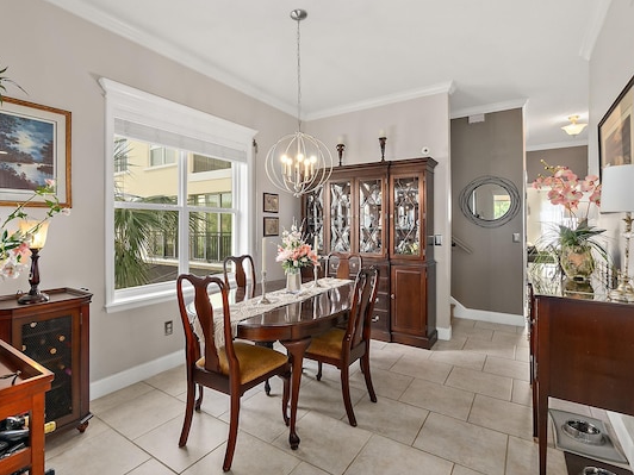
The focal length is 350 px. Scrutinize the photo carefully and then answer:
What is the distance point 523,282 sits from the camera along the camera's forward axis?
184 inches

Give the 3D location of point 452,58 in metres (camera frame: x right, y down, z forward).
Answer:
(1.29, -1.71, 3.39)

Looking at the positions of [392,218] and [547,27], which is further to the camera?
[392,218]

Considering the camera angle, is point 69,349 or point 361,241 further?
point 361,241

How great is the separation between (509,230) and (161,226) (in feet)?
14.0

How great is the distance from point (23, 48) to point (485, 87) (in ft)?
14.1

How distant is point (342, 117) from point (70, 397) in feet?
13.5

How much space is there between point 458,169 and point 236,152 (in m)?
3.08

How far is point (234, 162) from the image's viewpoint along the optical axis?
393 centimetres

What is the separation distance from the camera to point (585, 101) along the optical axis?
181 inches

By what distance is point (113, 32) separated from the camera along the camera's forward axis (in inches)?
105

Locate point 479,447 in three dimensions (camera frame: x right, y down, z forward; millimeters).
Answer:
(966, 1251, 2152)

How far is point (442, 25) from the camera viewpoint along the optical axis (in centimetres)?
283

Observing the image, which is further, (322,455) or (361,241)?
(361,241)

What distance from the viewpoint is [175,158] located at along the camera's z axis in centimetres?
334

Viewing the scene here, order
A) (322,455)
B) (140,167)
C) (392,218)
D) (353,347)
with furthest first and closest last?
1. (392,218)
2. (140,167)
3. (353,347)
4. (322,455)

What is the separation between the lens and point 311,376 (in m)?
3.05

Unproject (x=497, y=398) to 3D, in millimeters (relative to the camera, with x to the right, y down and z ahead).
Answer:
(1378, 1231, 2765)

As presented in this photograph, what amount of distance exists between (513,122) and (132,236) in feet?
15.3

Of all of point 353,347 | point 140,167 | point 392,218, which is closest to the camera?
point 353,347

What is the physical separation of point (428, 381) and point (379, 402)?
62 centimetres

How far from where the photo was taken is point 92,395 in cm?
257

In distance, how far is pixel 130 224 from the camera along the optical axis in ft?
9.88
